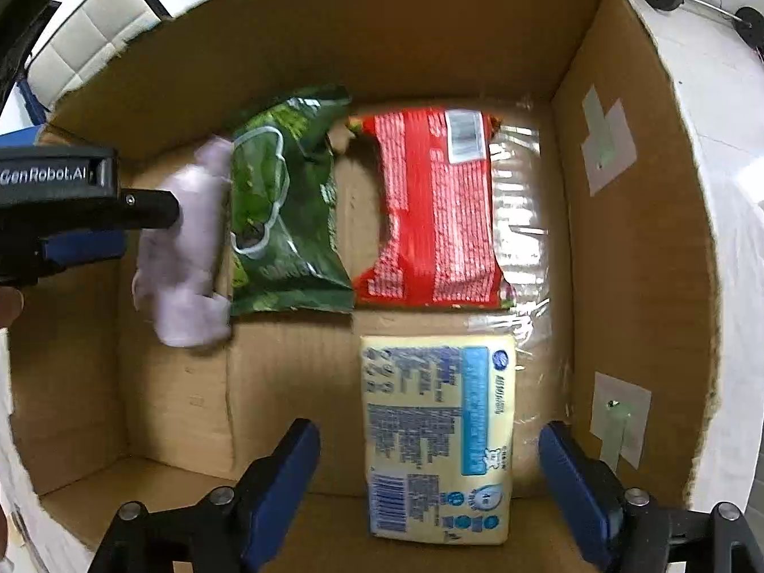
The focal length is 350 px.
farther item, the open cardboard box vs the green snack bag: the green snack bag
width across the yellow tissue pack: 2.2 inches
depth to the pale lilac soft toy: 5.4 inches
measured distance the yellow tissue pack at (436, 441) to the red packet at (436, 207): 3.7 inches
measured distance the pale lilac soft toy at (186, 246) to the open cardboard box at (630, 241): 7.6 inches
